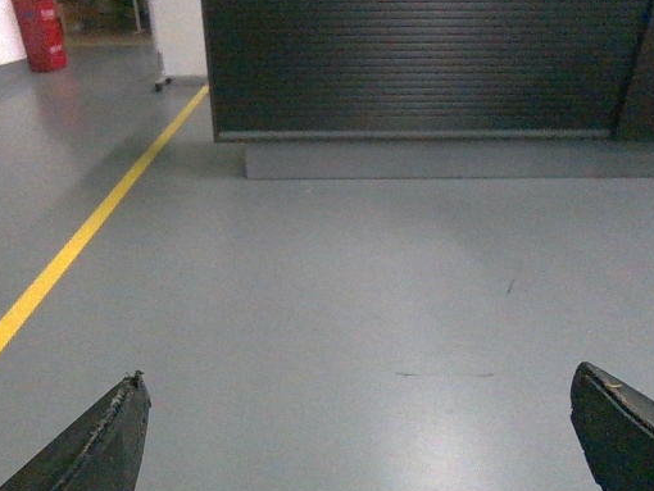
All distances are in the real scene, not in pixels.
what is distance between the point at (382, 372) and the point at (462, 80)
Roughly 3 feet.
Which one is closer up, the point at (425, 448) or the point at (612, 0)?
The nearer one is the point at (425, 448).
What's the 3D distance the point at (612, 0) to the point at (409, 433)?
~5 feet
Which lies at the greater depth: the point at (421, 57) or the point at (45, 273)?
The point at (421, 57) is farther.
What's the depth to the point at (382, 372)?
Looks like 3 feet.
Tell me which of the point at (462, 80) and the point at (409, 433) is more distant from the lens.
The point at (462, 80), it's more distant.
